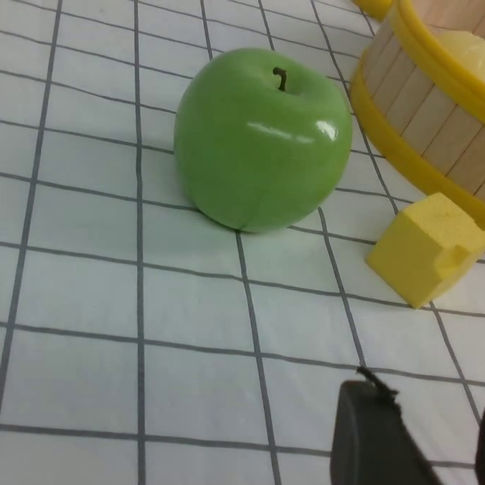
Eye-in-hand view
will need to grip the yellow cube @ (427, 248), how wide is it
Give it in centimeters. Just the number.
4.8
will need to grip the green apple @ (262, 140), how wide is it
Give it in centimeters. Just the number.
7.8
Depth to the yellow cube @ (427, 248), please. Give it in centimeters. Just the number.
28.9
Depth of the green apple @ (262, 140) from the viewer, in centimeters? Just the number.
26.4
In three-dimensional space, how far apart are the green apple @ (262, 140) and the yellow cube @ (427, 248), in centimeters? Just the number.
9.1
